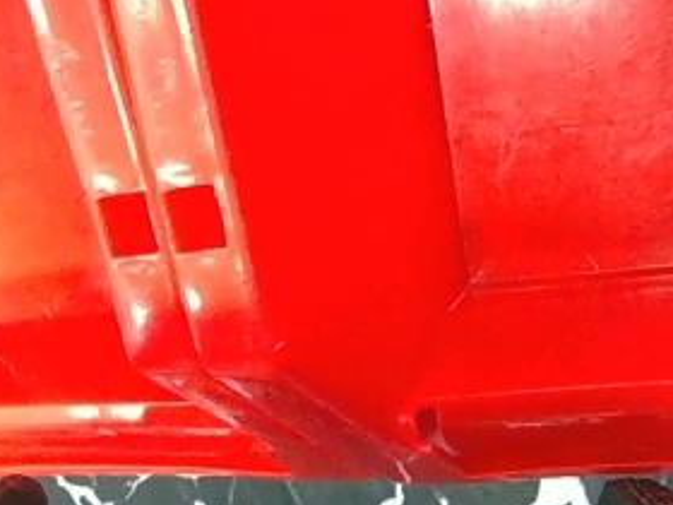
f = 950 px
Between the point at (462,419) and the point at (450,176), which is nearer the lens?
the point at (462,419)
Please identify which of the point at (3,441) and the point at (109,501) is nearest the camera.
the point at (3,441)
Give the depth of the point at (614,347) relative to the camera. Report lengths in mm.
about 129 millimetres
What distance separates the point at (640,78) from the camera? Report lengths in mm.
about 147 millimetres
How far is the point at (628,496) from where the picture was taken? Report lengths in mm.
about 129 millimetres
